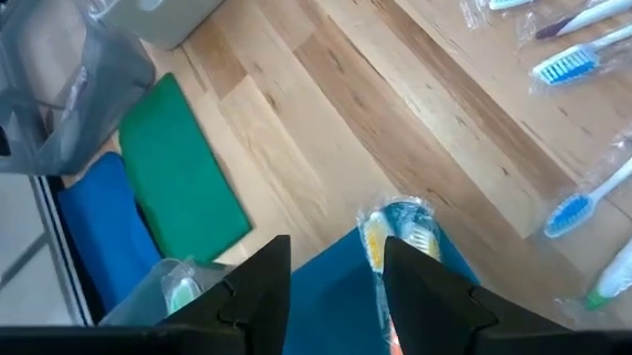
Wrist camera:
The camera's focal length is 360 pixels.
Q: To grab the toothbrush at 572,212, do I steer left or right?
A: right
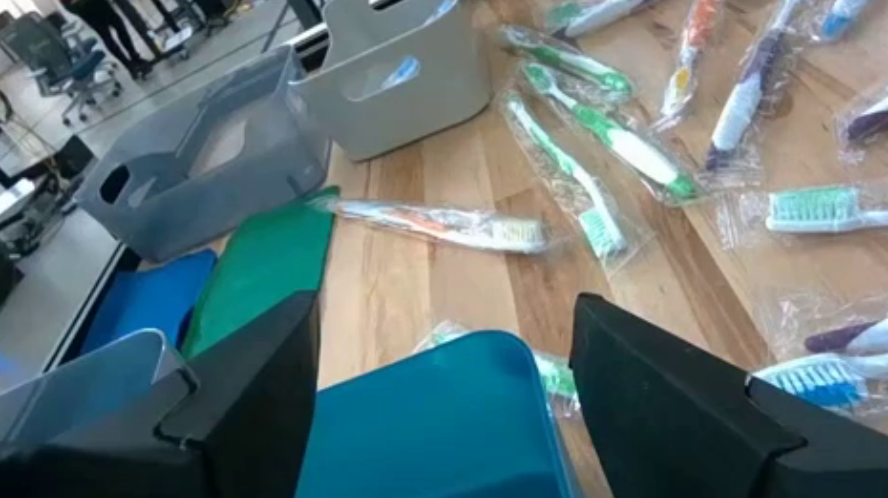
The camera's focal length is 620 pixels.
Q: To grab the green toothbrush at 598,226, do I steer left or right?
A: right
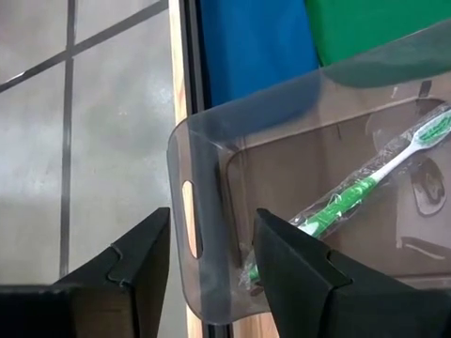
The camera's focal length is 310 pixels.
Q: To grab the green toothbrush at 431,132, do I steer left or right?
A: right
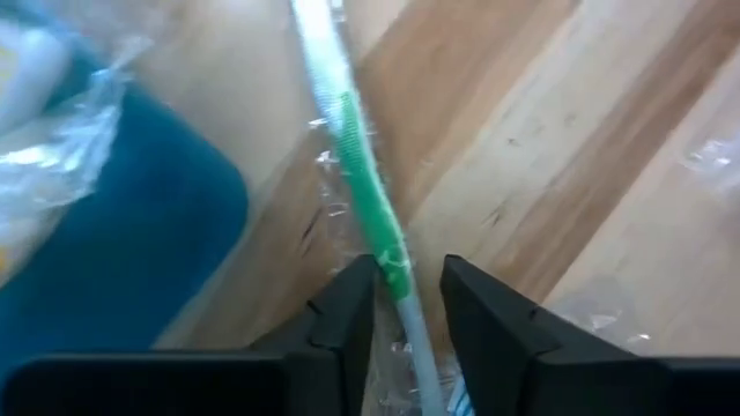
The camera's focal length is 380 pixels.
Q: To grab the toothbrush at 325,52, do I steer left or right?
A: left
